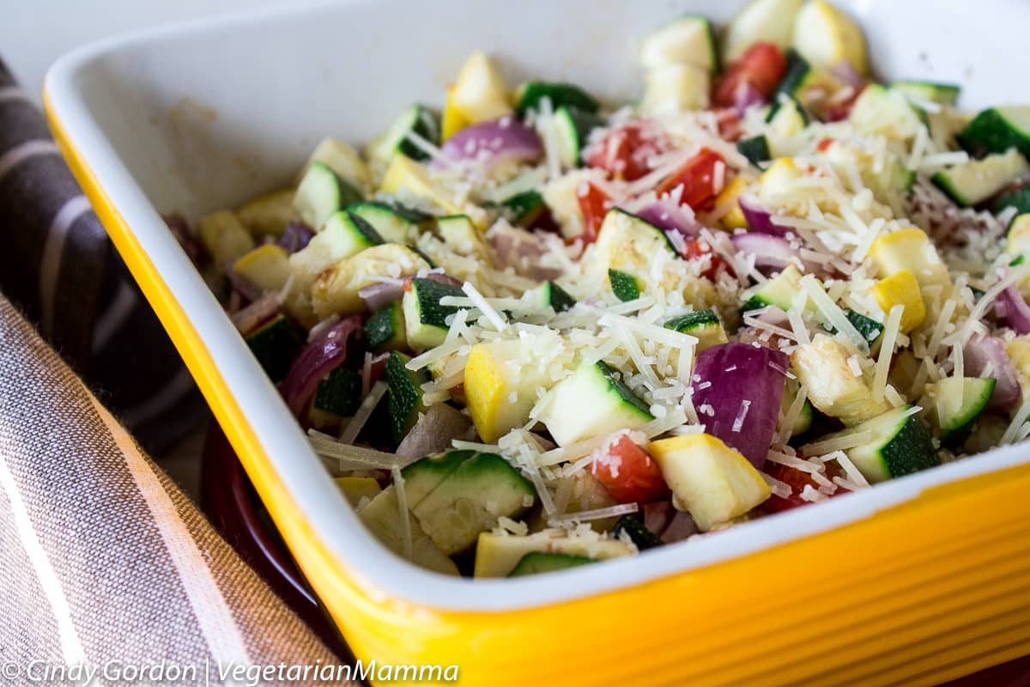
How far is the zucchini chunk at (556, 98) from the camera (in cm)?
60.9
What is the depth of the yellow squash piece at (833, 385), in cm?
45.7
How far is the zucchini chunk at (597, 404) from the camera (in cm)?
44.1
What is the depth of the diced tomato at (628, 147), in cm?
57.3
